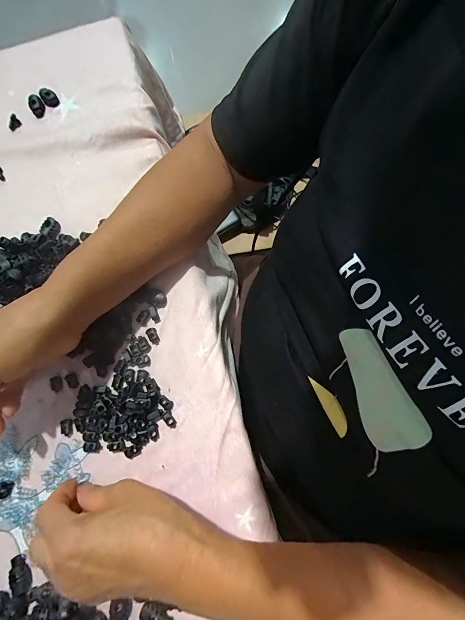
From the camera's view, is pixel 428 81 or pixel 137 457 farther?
pixel 137 457

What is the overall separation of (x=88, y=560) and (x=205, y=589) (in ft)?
0.26

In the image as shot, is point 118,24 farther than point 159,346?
Yes

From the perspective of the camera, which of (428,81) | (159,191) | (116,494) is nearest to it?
(428,81)

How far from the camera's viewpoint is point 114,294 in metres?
0.29

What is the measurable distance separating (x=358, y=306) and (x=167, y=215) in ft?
0.64

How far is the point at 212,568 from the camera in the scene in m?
0.21

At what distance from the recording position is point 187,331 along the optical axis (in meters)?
0.32

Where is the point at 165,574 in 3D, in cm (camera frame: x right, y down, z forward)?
(-4.5, 17.7, 20.8)

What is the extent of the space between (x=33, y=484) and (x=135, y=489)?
0.431ft

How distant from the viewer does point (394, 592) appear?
207 mm

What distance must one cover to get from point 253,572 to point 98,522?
0.366 feet

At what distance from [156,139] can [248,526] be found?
42.6 centimetres

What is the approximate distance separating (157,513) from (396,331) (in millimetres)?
207

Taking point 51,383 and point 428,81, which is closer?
point 428,81

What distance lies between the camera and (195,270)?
1.115 feet

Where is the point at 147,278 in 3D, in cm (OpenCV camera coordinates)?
(-8.5, -3.1, 31.0)

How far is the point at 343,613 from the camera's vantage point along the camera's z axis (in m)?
0.20

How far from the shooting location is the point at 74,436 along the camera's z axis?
1.003ft

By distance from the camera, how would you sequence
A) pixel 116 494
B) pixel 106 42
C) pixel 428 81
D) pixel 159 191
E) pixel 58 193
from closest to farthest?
pixel 428 81 < pixel 116 494 < pixel 159 191 < pixel 58 193 < pixel 106 42

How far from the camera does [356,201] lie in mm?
202

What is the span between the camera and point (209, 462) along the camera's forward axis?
0.969 feet

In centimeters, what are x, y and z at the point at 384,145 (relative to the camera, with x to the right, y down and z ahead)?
(9.0, -9.8, 18.5)
